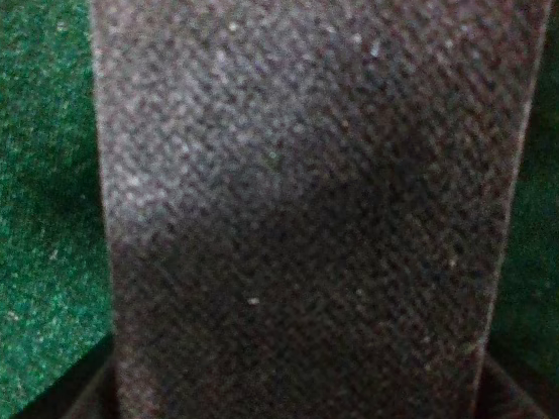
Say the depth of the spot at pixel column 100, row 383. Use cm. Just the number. 8.8
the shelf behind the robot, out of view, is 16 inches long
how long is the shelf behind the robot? the shelf is 16 inches long.
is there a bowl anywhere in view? no, there's no bowl
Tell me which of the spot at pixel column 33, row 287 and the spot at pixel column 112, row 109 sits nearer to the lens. spot at pixel column 112, row 109
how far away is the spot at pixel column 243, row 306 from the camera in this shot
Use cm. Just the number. 8.6
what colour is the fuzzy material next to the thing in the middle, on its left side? green
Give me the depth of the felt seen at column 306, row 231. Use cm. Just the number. 8.4
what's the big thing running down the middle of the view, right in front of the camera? a dark grey, fabric-like strip
